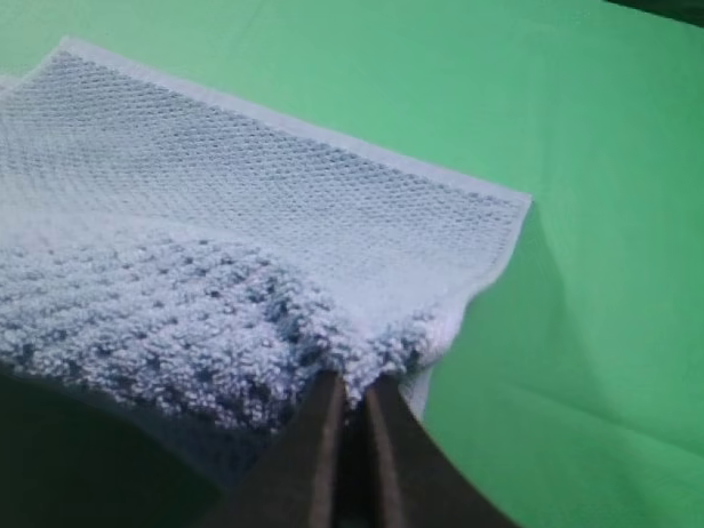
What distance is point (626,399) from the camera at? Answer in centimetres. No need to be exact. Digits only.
44
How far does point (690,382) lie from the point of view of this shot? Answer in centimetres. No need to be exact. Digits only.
44
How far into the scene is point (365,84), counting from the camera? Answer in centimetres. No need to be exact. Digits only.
56
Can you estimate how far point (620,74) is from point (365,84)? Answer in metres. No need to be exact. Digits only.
0.20
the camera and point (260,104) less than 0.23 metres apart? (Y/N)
N
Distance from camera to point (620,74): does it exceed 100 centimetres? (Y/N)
N
